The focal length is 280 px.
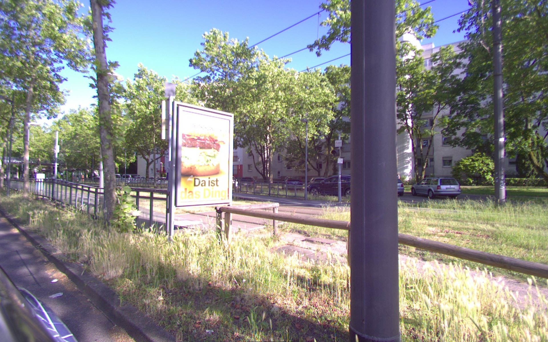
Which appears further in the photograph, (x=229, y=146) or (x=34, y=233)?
(x=34, y=233)

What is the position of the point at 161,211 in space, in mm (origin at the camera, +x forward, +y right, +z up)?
(10770, -4110, -1528)

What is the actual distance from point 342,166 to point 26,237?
43.8 meters

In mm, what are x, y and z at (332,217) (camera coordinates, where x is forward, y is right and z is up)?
(9214, 2044, -1485)

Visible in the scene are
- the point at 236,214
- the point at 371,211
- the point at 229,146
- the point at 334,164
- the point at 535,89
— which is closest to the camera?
the point at 229,146

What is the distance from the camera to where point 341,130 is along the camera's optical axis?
38394mm

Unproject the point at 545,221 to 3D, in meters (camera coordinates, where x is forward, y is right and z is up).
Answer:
(8.12, 7.85, -1.44)

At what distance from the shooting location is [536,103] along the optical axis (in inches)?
747

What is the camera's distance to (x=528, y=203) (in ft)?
34.7

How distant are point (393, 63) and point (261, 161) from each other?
4958 centimetres

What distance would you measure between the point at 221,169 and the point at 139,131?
36.2 m

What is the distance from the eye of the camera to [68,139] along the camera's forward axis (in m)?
46.3

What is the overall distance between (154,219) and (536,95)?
24688mm

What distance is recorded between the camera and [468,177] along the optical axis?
36395 mm

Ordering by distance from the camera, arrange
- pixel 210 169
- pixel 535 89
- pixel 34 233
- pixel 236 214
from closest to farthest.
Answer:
pixel 210 169 < pixel 34 233 < pixel 236 214 < pixel 535 89

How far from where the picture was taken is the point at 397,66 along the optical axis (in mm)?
1952

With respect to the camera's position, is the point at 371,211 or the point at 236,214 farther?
the point at 371,211

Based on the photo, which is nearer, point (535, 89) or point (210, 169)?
point (210, 169)

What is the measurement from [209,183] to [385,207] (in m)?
8.62

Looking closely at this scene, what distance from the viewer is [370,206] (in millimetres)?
11679

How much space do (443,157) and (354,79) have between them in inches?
1678

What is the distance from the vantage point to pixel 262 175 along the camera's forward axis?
43841 mm

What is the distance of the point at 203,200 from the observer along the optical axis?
18.8 feet
